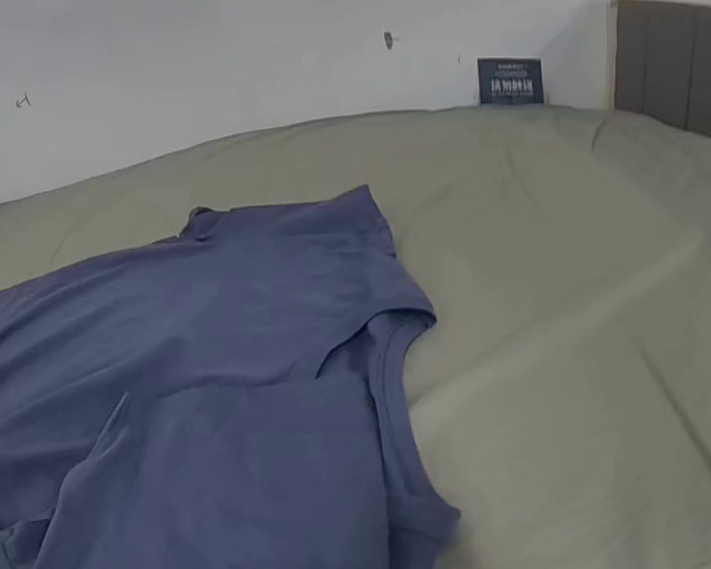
Which is more close to camera, pixel [230, 353] or pixel [342, 39]?
=> pixel [230, 353]
Tell me the distance from the viewpoint to pixel [129, 98]. Measure in mm.
=> The depth is 1076 millimeters.
How far apart, point to point, are pixel [408, 124] and pixel [342, 39]? Measure in mm.
=> I'd say 350 millimeters.
What's the 3D distance pixel [230, 353] to pixel [368, 157]? Measure in mm.
=> It comes to 481 millimeters.
Taking pixel [368, 157] as the closer one, how much farther is pixel [408, 124]? Measure in mm.
=> Close to 199 millimeters.
